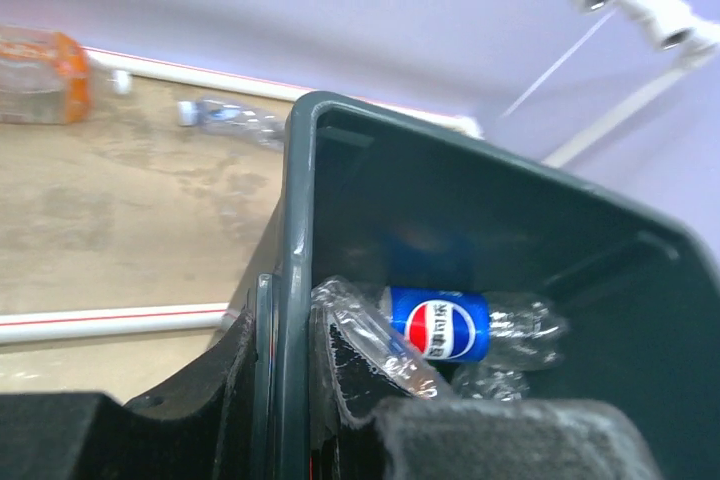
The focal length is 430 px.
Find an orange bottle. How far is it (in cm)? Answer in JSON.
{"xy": [16, 72], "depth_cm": 46.8}
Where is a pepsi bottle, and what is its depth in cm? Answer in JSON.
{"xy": [498, 329], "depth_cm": 35.0}
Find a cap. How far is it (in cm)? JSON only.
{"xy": [189, 114], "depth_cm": 58.7}
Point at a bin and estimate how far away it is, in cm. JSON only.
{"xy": [416, 209], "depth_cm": 26.8}
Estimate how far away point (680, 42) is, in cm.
46.8
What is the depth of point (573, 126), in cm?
80.9
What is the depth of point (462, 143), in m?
0.227
